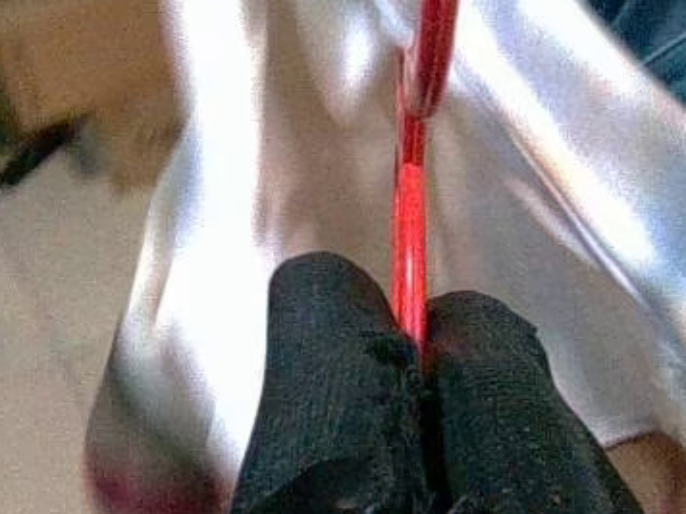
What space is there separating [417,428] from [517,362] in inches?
0.53

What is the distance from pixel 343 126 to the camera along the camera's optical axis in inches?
5.79

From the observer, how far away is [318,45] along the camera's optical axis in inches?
5.81

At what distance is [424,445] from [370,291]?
23 mm

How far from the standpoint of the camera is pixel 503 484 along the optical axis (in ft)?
0.202

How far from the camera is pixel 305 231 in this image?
5.78 inches

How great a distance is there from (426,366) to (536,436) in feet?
0.056

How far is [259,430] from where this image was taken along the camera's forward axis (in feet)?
0.222

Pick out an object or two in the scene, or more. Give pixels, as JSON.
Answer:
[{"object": "thin red hanger", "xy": [424, 35]}]

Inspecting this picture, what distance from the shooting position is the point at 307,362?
0.234 ft

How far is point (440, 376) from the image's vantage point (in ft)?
0.250

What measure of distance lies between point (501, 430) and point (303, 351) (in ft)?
0.064

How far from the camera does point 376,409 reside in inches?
2.60

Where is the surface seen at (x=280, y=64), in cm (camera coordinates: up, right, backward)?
(3.7, -1.2, -14.7)

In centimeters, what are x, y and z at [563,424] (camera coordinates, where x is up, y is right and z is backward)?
(-1.5, 1.9, -6.8)
